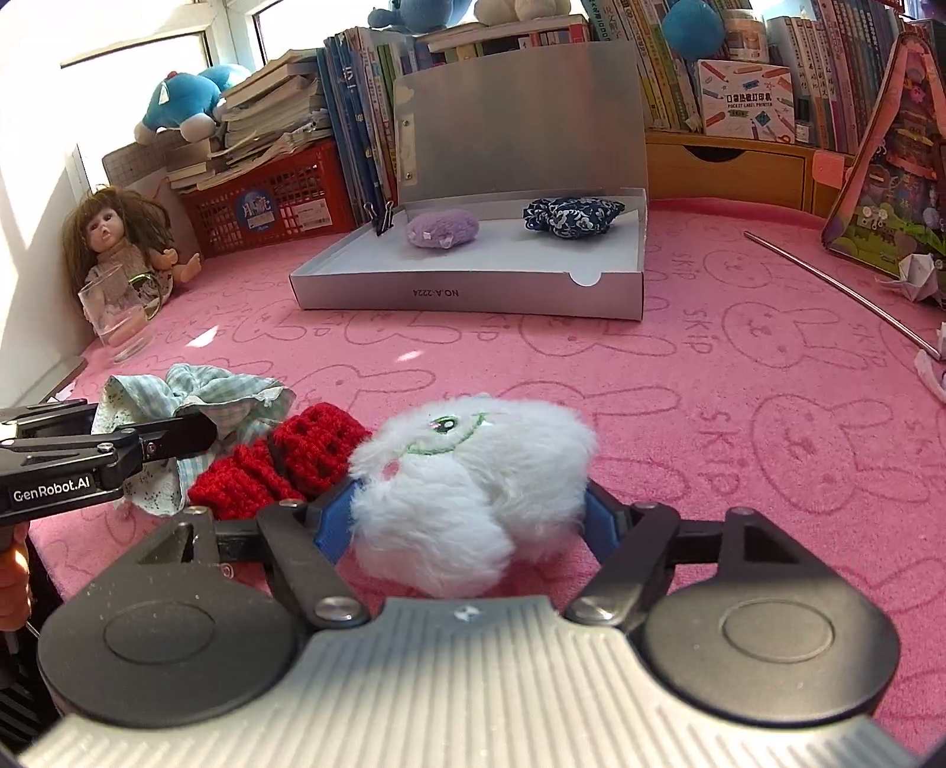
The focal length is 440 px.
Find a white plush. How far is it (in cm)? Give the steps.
Position in the image: (467, 484)
Edges: (353, 496), (583, 496)
Span in pixels = 583 - 353 = 230 px
True span ≈ 6.4 cm
Distance = focal length · true span / span in pixels = 440 · 6.4 / 230 = 12.2 cm
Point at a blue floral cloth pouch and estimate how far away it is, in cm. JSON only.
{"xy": [566, 217], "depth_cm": 38.3}
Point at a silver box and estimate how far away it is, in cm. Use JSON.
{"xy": [550, 121], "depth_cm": 44.2}
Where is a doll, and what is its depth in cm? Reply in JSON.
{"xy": [116, 225], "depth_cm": 48.2}
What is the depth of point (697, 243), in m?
0.370
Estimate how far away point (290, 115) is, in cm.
51.1
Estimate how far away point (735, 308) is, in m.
0.270
